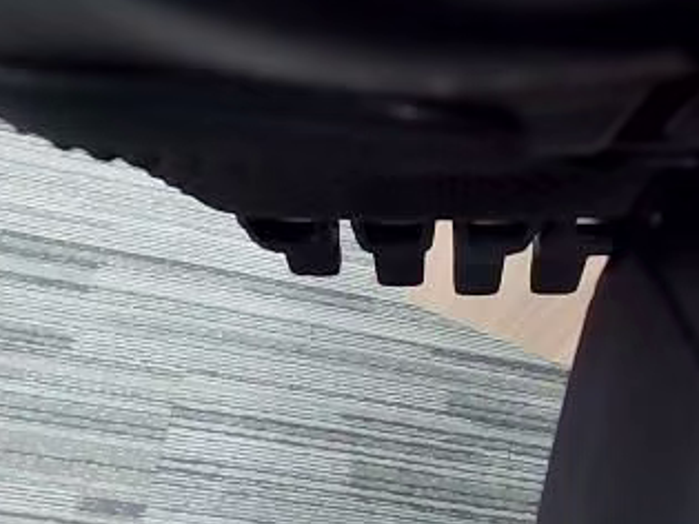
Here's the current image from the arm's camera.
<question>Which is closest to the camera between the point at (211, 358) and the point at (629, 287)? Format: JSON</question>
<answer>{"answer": "point at (629, 287)"}</answer>
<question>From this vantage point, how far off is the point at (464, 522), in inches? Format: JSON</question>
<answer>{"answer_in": 20.9}</answer>
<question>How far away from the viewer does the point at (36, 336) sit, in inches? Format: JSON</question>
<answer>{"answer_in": 23.3}</answer>
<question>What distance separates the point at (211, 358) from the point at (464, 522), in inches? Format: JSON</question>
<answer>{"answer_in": 10.2}</answer>
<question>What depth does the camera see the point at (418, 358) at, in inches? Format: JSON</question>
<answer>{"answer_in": 23.5}</answer>
